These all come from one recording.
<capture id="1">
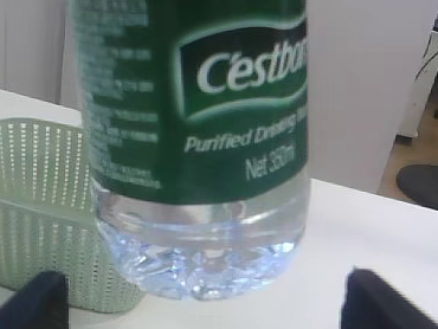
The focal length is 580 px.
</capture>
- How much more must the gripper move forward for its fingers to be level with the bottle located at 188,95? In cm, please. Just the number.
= 1.6
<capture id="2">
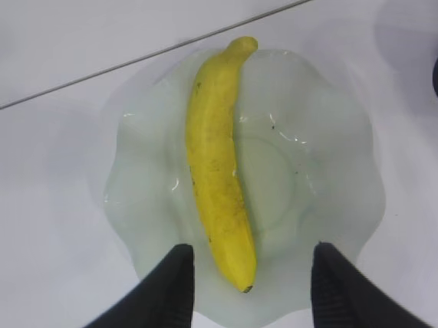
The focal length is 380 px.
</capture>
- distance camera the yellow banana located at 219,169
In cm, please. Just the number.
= 31.1
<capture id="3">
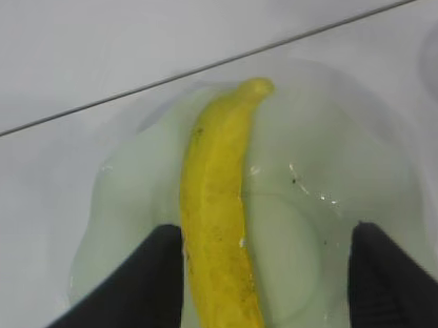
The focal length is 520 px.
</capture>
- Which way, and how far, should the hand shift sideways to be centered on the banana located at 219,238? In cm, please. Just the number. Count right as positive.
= -2.6
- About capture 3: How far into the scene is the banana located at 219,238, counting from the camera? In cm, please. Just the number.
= 32.3
